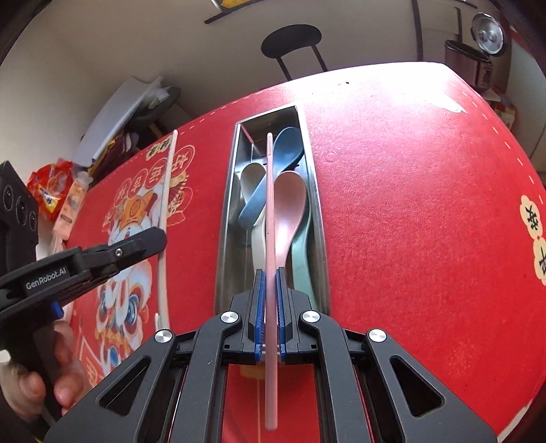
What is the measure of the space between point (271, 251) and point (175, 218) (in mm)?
217

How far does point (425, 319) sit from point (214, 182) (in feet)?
0.999

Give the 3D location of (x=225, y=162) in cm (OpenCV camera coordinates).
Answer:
(-6.6, -9.7, 30.4)

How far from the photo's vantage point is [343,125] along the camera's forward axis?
0.248m

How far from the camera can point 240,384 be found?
163 mm

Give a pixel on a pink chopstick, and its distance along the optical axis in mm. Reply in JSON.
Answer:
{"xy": [270, 218], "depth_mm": 145}

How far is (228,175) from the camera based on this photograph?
0.226 meters

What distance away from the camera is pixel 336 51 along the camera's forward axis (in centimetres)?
74.9

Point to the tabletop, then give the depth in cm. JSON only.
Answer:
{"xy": [410, 204], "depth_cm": 17.4}

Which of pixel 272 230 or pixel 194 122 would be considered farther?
pixel 194 122

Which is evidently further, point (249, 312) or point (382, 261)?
point (382, 261)

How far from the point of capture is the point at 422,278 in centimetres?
14.4

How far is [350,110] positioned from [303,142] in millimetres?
125

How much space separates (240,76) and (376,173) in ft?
3.417

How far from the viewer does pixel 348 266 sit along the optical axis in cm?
17.7

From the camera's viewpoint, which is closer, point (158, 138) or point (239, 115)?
point (239, 115)

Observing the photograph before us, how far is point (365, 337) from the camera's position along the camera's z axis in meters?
0.065

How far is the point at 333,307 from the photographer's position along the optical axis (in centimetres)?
16.8

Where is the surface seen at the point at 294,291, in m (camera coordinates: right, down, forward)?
(0.012, 0.031, 0.096)
